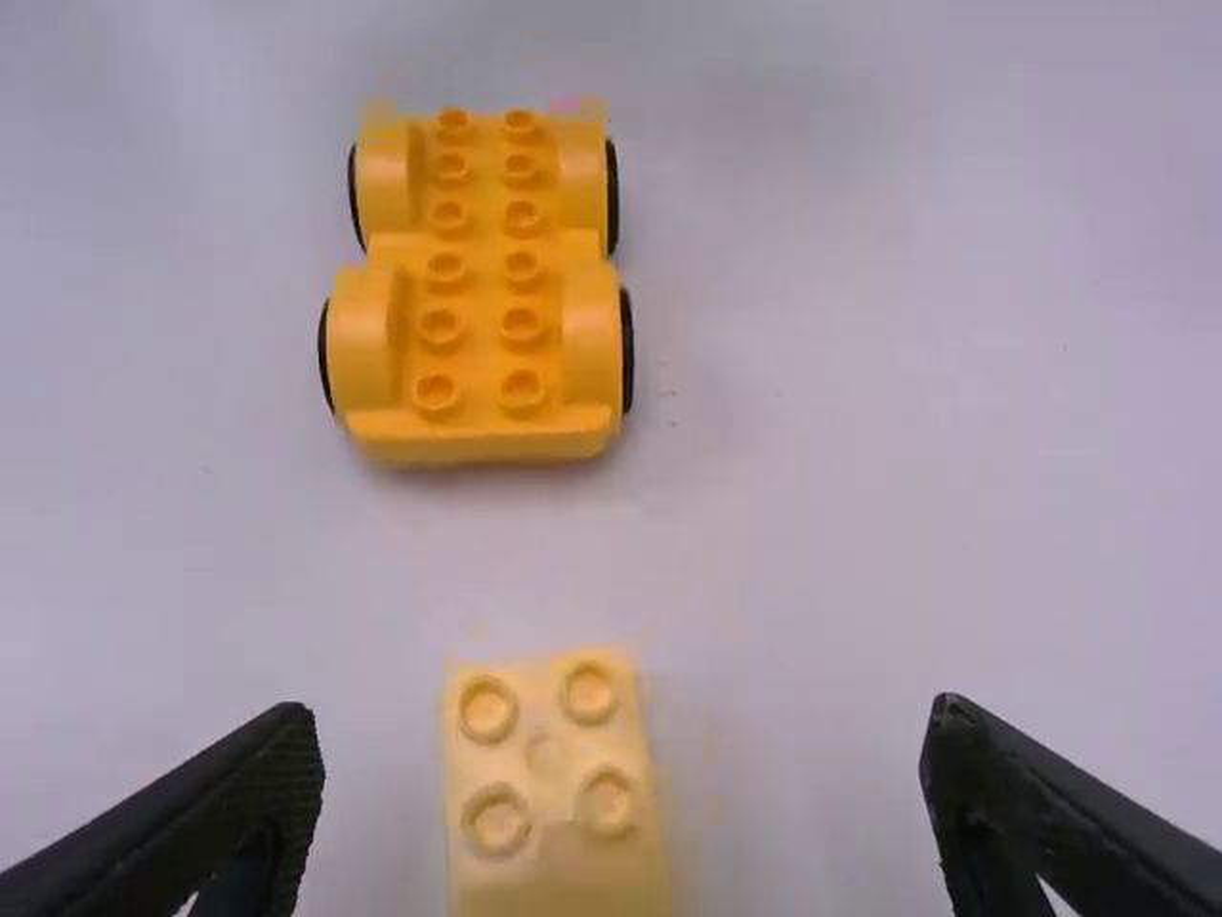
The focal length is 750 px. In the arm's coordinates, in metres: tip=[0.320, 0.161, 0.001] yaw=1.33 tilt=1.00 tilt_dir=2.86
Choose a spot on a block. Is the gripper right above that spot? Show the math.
Block: pixel (552, 793)
Where the gripper would land: (611, 770)
Gap right in the image ~ -0.009 m
Gap up in the image ~ -0.003 m
Image right, in the arm's axes = (cos(yaw), sin(yaw)) = (cos(1.33), sin(1.33)) = (0.238, 0.971)
Image up, in the arm's axes = (-sin(yaw), cos(yaw)) = (-0.971, 0.238)
Move = gap right * image right + gap up * image up = -0.009 * (0.238, 0.971) + (-0.003) * (-0.971, 0.238) = (0.001, -0.009) m
Target = tip + move = (0.320, 0.161) + (0.001, -0.009) = (0.321, 0.152) m
Length of the move = sqrt(0.001**2 + (-0.009)**2) = 0.009 m
Lined up (within 0.02 m)? 0.009 < 0.02, so yes
